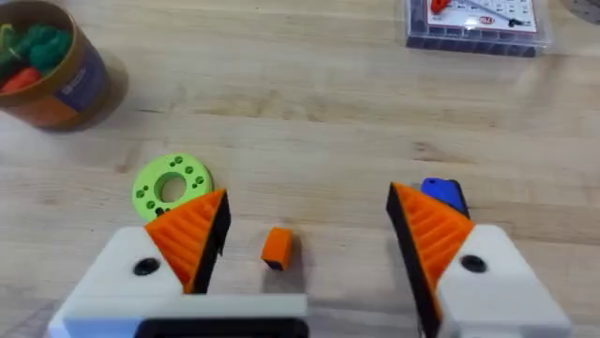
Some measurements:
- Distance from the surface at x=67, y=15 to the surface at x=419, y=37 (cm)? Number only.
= 43.8
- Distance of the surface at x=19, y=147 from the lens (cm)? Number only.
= 43.8
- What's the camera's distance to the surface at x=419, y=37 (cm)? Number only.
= 47.0
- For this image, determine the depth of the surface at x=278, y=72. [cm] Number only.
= 48.1
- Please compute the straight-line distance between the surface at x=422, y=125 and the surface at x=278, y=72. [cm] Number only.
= 20.8
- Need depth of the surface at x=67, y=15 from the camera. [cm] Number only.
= 39.4
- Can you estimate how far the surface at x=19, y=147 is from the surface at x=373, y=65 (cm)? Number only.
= 48.1
